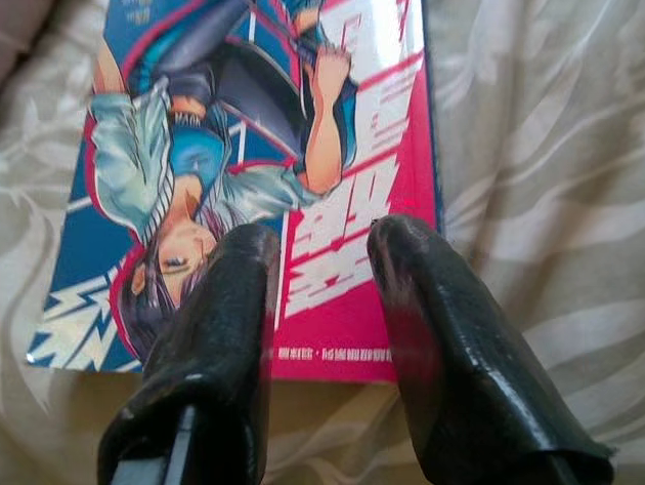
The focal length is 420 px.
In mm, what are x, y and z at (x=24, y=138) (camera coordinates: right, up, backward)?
(-150, 52, -204)

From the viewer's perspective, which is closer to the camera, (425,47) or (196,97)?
(425,47)

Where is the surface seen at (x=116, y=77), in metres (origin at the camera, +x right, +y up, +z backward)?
(-0.092, 0.074, -0.181)

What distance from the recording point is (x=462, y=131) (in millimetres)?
137

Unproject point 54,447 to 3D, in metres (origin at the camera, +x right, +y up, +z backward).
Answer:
(-0.102, -0.078, -0.156)

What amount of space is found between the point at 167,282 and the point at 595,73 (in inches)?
6.24

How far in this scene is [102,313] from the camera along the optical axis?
0.147 m

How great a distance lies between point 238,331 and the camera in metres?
0.061

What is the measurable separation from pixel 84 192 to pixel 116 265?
1.47 inches

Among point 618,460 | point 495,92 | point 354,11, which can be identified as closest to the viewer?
point 618,460

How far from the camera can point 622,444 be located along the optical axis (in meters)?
0.115

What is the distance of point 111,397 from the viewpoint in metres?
0.149

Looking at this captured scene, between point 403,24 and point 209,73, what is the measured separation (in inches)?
3.18

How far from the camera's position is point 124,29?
0.619ft

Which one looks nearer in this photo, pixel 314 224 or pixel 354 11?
pixel 314 224

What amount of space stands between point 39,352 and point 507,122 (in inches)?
7.12

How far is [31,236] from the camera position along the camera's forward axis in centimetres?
17.9

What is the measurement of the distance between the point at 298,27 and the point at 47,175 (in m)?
0.133

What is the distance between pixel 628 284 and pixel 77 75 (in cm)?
25.1

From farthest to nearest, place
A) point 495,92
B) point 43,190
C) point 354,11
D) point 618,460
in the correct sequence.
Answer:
point 43,190, point 354,11, point 495,92, point 618,460

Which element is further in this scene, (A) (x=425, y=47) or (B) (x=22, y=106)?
(B) (x=22, y=106)

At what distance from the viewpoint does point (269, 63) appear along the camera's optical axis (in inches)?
6.42

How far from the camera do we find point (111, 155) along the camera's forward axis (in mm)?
169
